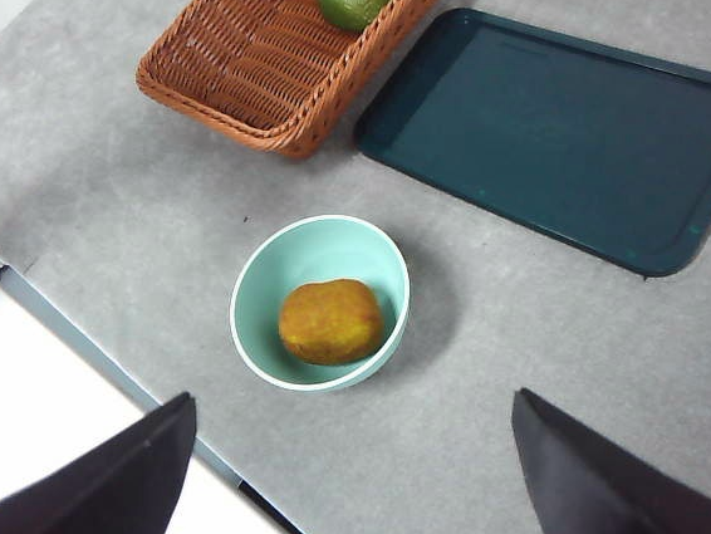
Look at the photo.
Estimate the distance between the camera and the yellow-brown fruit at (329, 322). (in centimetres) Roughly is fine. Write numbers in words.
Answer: Thirty-six centimetres.
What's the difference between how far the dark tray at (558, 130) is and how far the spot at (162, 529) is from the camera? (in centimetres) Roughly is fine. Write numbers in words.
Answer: Thirty-two centimetres.
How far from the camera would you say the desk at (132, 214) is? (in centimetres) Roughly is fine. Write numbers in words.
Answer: Fifty-one centimetres.
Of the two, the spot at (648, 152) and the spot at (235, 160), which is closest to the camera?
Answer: The spot at (648, 152).
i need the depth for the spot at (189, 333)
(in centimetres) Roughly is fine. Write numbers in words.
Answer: Forty-four centimetres.
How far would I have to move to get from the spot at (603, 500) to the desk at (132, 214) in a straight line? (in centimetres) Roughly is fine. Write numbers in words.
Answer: Forty-nine centimetres.
